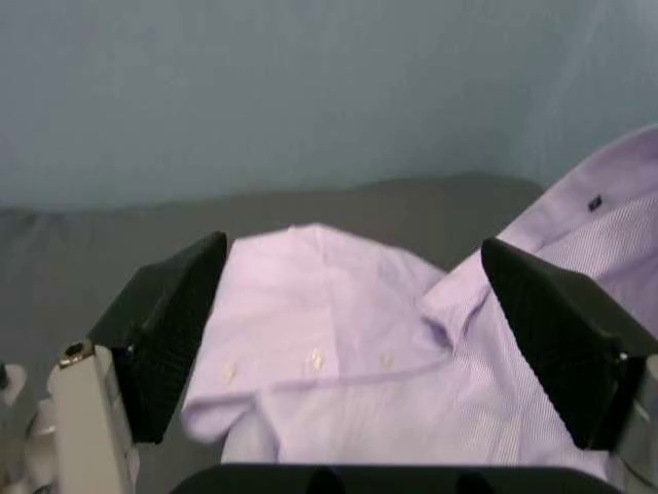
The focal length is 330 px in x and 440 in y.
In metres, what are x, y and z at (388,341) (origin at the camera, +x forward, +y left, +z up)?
(0.326, -0.061, -0.067)

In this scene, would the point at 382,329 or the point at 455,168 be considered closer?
the point at 382,329

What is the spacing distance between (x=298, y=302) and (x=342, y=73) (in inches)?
12.36

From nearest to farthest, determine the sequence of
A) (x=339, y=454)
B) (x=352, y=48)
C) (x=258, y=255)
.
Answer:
(x=339, y=454) < (x=258, y=255) < (x=352, y=48)

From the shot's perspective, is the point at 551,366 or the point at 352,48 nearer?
the point at 551,366

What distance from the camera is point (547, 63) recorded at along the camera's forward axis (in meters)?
0.63

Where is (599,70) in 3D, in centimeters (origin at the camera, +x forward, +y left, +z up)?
(61.6, -51.0, 24.9)

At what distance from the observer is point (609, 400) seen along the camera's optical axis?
0.08 m

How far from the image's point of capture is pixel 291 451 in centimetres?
24.5

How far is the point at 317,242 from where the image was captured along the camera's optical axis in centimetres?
37.0

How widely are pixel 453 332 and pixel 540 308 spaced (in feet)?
0.90

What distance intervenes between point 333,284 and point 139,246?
281 mm

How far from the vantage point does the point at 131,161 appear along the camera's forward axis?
51.4cm

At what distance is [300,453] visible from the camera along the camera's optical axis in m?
0.24

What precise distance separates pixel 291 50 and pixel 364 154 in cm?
19.2

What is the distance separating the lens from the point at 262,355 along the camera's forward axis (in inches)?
11.60

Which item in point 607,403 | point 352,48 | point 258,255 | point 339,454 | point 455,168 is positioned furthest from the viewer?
point 455,168

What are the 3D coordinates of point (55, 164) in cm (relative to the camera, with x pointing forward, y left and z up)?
(48.5, 39.7, 9.3)

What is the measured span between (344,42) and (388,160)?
7.84 inches

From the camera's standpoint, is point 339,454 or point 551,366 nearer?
point 551,366

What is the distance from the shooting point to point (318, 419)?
0.868 ft

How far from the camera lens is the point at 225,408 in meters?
0.29

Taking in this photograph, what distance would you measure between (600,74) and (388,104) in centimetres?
41.2
